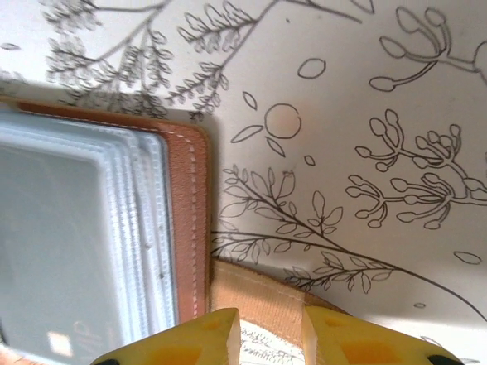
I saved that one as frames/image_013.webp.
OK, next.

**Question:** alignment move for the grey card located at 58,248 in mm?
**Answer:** 66 millimeters to the left, 16 millimeters up

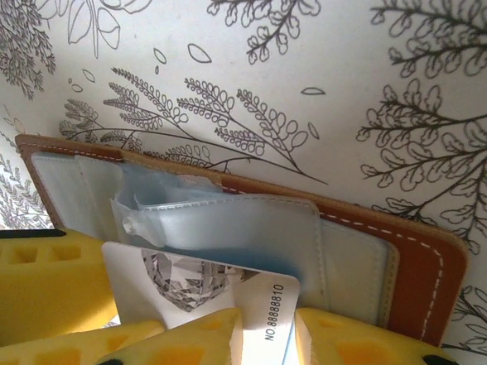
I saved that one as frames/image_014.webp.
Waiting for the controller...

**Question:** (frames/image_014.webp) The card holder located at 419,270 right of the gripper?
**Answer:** Yes

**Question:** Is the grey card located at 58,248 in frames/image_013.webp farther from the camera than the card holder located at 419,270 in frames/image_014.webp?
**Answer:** Yes

